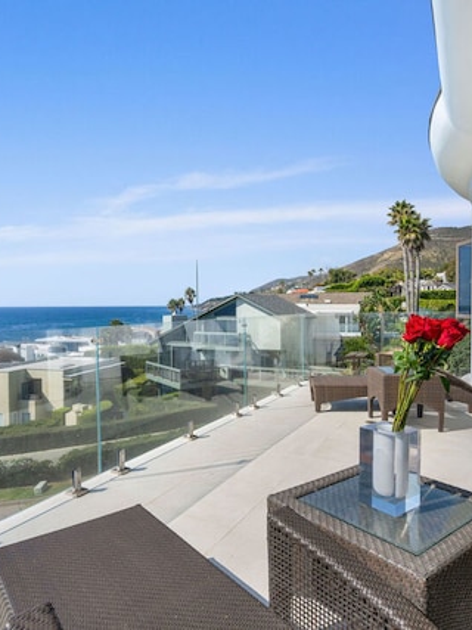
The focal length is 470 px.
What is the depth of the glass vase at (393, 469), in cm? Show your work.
Opposite edges: (389, 422), (392, 516)
Physical size ≈ 35.1 cm
Apparent size = √((392 - 389)² + (516 - 422)²) = 94 px
Depth = focal length × physical size / apparent size = 470 × 35.1 / 94 = 175.5 cm
